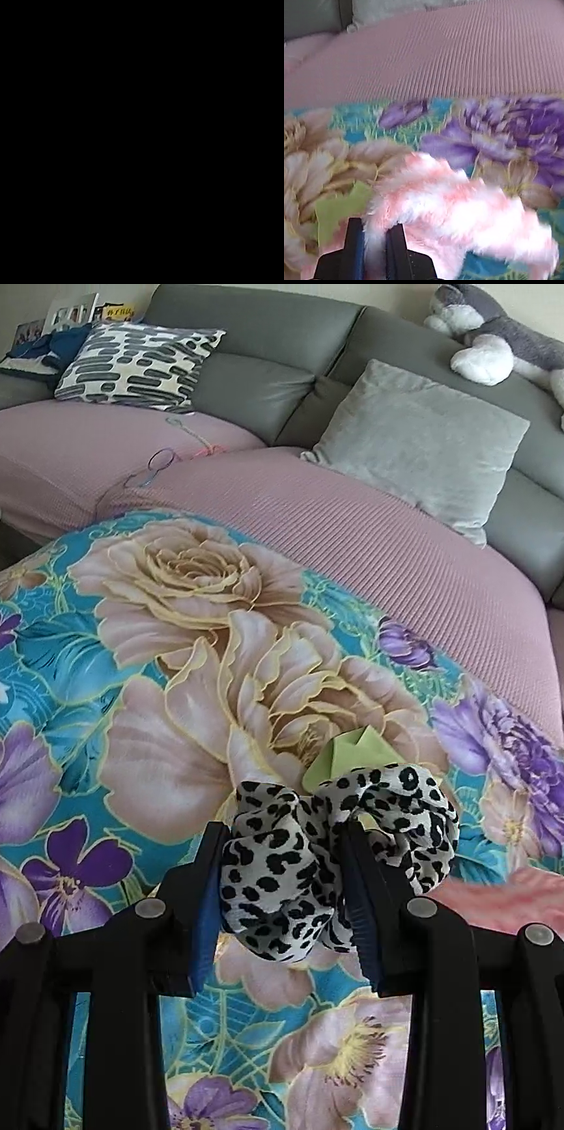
Quick one: how much further out is the spot at 527,14 than the spot at 413,116 in centimeters? Round it. 19
Quick one: how much further out is the spot at 502,7 than the spot at 516,77 in centimeters? Round it. 22
Quick one: how much further out is the spot at 497,83 than the spot at 373,223 in centimeters? Round it. 33
